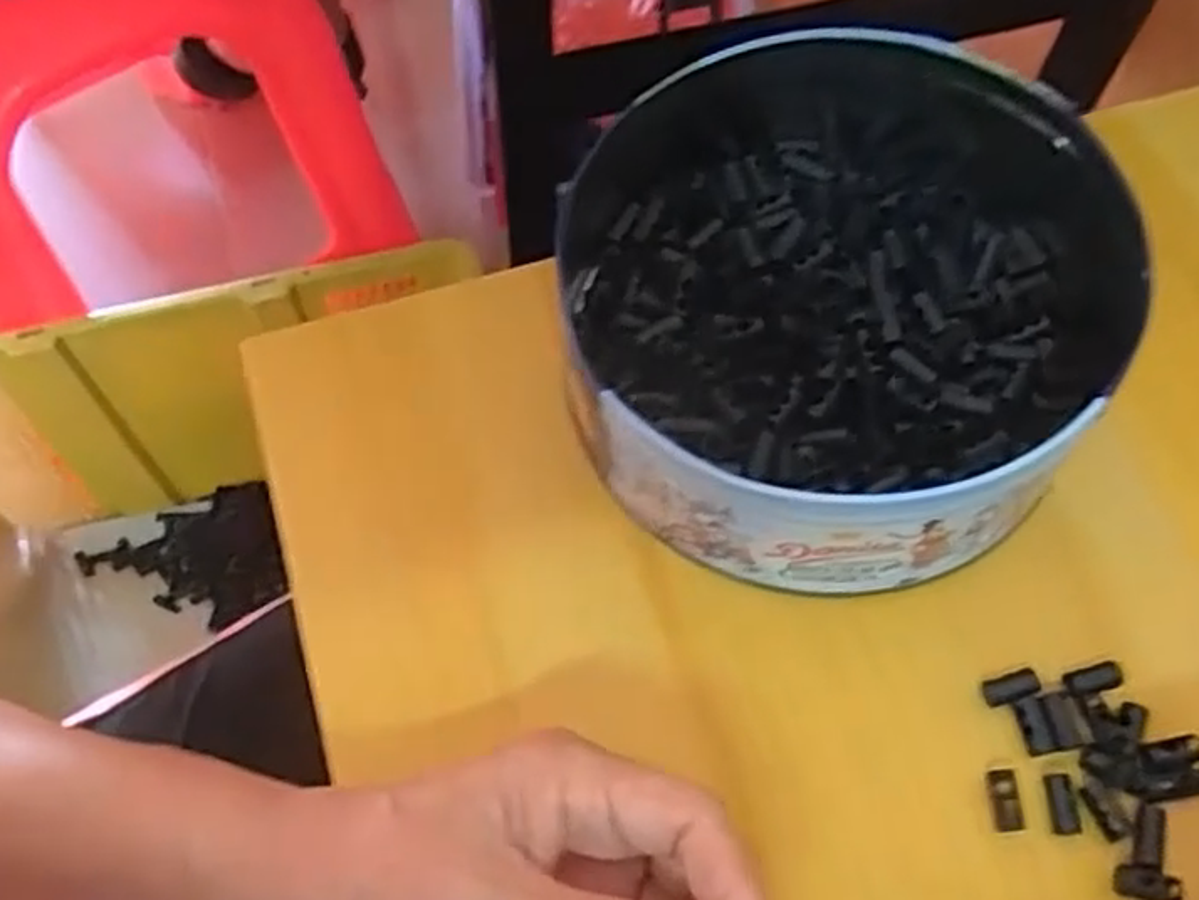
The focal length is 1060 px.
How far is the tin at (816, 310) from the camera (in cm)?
37.5
